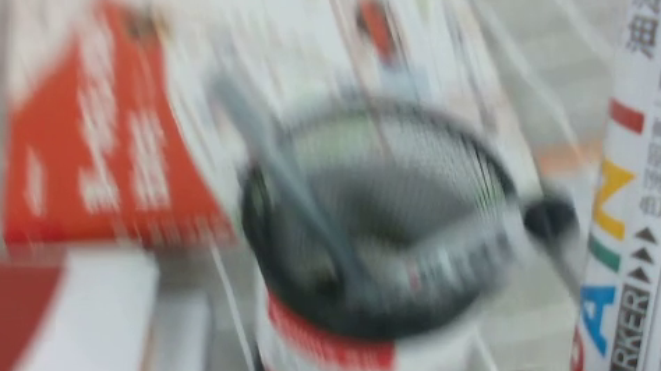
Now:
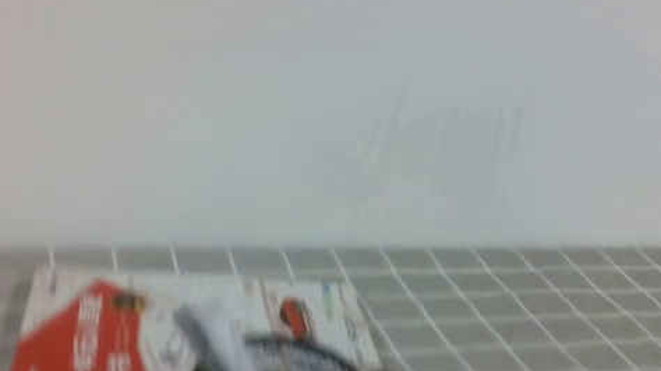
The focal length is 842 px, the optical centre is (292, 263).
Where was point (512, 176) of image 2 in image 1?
out of view
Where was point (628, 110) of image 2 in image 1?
out of view
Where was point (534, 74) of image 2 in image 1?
out of view
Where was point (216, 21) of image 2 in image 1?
out of view
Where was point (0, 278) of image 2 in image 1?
out of view
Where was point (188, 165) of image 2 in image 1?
out of view
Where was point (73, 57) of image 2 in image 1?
out of view
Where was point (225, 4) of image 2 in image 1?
out of view
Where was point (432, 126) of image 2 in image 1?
out of view
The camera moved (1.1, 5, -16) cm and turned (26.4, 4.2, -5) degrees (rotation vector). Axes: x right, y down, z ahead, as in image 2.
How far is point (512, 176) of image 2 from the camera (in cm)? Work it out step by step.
Match in image 1: out of view, so can't triangulate
Depth by eye: about 76.8 cm
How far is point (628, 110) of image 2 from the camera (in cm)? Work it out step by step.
Match in image 1: out of view, so can't triangulate
Depth by eye: about 76.1 cm
